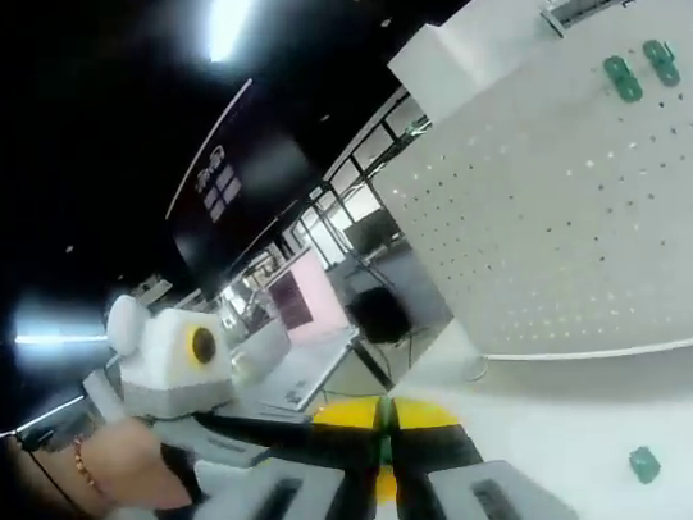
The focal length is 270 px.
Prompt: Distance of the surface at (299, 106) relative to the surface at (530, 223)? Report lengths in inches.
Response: Around 123.5 inches

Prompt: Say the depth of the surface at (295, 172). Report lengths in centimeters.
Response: Around 53.1 centimeters

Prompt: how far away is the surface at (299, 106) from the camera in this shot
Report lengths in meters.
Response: Around 2.751 meters

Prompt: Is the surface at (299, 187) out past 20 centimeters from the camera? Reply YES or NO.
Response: YES

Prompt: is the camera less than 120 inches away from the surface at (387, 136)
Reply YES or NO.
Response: NO

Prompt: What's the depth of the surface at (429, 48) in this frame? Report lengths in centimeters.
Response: Around 201.9 centimeters

